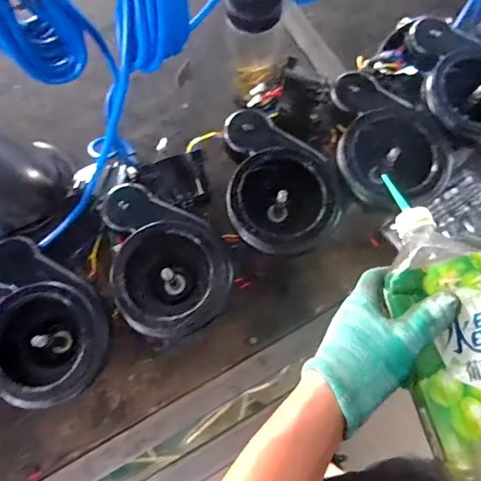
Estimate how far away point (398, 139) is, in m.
0.457
